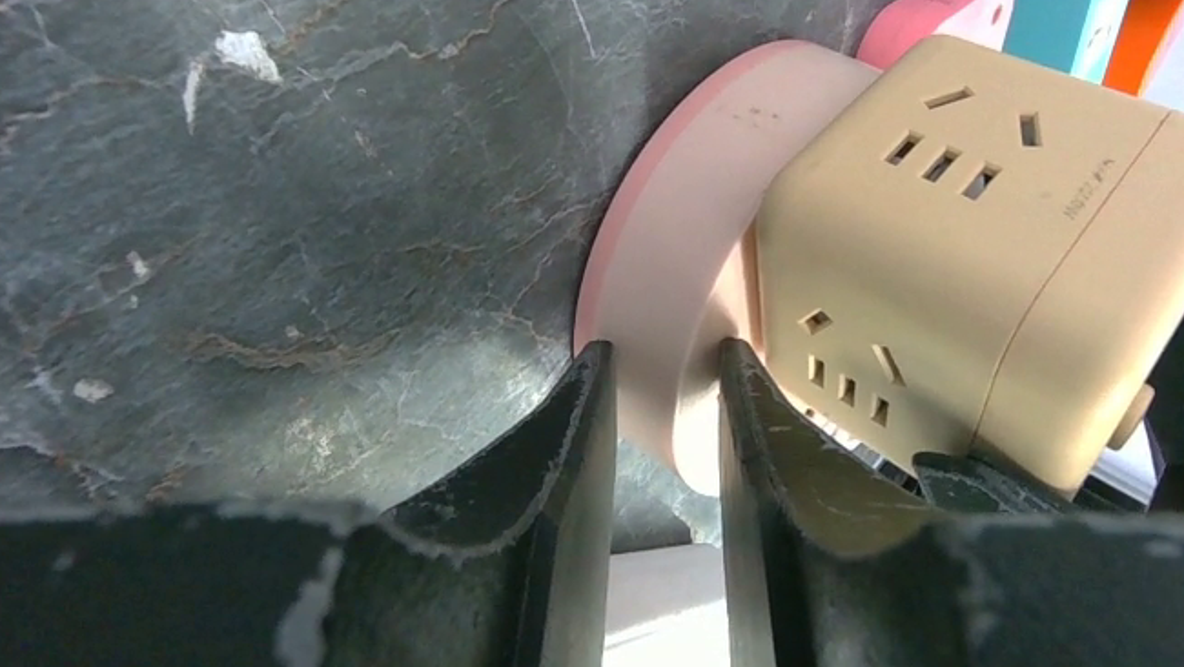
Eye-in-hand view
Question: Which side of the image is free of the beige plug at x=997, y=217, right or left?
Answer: Left

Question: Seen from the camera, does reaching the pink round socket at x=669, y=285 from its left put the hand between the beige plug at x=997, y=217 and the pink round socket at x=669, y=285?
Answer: No

